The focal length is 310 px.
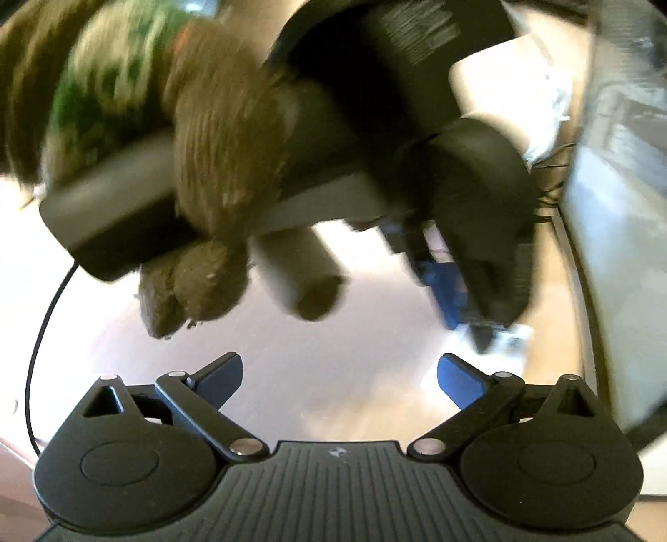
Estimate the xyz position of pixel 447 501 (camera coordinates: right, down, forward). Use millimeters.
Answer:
(16, 35, 44)

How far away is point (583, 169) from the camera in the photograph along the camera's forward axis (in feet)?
0.789

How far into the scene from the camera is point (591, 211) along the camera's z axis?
0.212 meters

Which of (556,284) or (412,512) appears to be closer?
(412,512)

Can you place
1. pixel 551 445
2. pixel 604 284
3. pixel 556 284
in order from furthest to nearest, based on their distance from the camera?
pixel 556 284 > pixel 604 284 > pixel 551 445

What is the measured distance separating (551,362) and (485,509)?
171 millimetres

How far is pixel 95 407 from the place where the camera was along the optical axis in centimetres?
6.2

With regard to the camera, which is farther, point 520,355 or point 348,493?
point 520,355

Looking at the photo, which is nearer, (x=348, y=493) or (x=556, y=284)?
(x=348, y=493)

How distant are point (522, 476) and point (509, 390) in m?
0.039

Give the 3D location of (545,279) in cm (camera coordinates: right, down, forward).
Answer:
(16.8, -1.5, 24.0)

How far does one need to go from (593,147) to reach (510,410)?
288mm

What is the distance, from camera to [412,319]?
20.2cm

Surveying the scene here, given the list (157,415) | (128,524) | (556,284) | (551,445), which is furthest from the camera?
(556,284)

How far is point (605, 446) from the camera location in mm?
48

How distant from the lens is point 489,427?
2.74 inches

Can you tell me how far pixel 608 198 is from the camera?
17.9 centimetres

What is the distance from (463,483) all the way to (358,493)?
0.064 ft

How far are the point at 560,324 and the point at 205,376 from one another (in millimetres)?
231

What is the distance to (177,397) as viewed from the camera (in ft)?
0.245

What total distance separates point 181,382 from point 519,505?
0.092 metres

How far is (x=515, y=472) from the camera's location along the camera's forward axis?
4.8 cm

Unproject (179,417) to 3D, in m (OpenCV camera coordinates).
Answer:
(-0.045, 0.032, 0.070)
